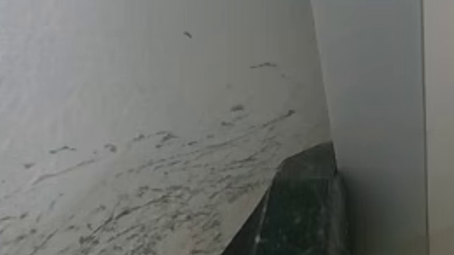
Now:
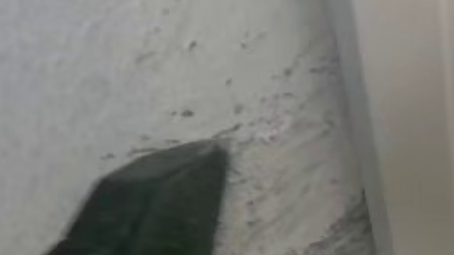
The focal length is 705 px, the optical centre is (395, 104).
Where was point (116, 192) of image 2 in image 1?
on the gripper
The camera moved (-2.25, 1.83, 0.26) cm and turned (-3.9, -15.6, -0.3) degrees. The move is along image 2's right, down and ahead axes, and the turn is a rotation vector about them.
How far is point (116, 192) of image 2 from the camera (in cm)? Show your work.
Same point in image 1: it moves with the camera, so can't triangulate
Estimated depth ≈ 8.3 cm
